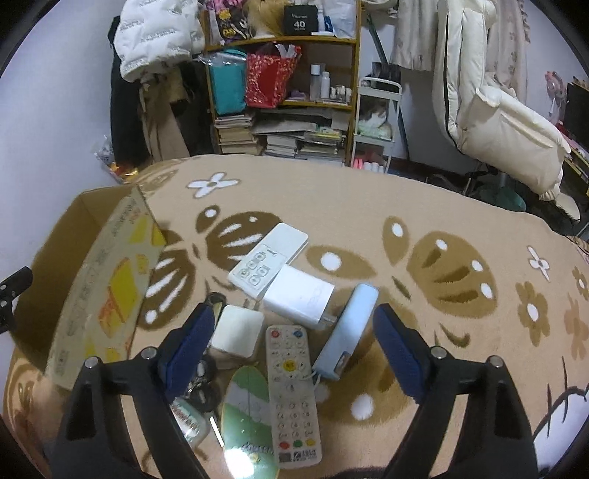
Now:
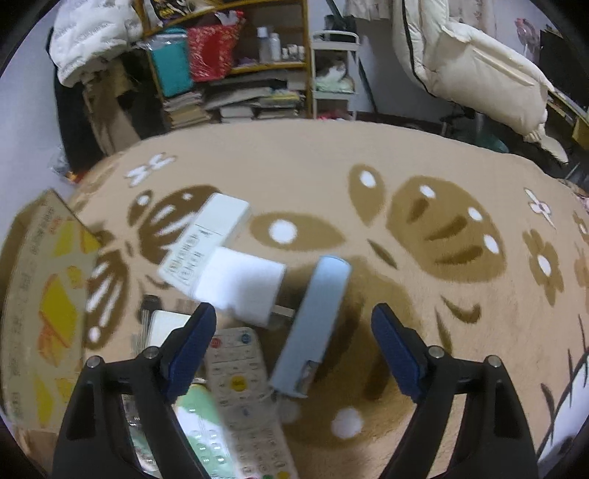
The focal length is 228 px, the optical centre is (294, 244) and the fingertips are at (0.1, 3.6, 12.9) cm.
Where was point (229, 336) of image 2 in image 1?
[286, 331]
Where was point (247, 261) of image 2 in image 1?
[306, 278]
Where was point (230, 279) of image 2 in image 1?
[293, 290]
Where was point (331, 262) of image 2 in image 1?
[365, 288]
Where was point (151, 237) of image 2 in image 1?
[218, 245]
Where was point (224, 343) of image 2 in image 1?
[282, 335]
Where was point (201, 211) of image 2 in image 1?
[268, 234]
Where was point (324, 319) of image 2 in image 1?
[357, 326]
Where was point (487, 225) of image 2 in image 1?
[485, 275]
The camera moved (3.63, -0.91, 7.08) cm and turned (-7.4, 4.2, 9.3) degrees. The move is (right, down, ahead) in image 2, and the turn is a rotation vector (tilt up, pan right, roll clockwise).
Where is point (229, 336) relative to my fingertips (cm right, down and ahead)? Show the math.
Same point in image 1: (286, 331)
Lens distortion: too large to triangulate
Depth by eye ≈ 15.5 cm
Right of the camera ≈ -4.9 cm
Down from the camera ≈ 6.9 cm
Offset = (right, down, depth) - fingertips = (-4.9, 6.9, 15.5) - (0.1, 3.6, 12.9) = (-5.0, 3.3, 2.6) cm
Between the fingers? no
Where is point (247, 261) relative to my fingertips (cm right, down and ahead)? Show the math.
Same point in image 1: (306, 278)
Lens distortion: small
With the camera's turn undone = (306, 278) rotated by (7.4, -4.2, -9.3) degrees = (292, 247)
Parallax in x = 292 - 247 = 45 px
Pixels from centre = 292 - 294 = -2 px
Depth = (focal length × move right - pixels from centre × move ahead) / parallax = (228 × 3.63 - (-2) × 7.08) / 45 = (827.64 - (-14.16)) / 45 = 841.8 / 45 = 18.7 cm
Right of the camera = (x - centre x) × depth / focal length = (247 - 294) × 18.7 / 228 = -3.9 cm
Down from the camera = (y - centre y) × depth / focal length = (261 - 244) × 18.7 / 228 = 1.4 cm
Offset = (right, down, depth) - fingertips = (-3.9, 1.4, 18.7) - (0.1, 3.6, 12.9) = (-4.0, -2.2, 5.8) cm
Between the fingers? no
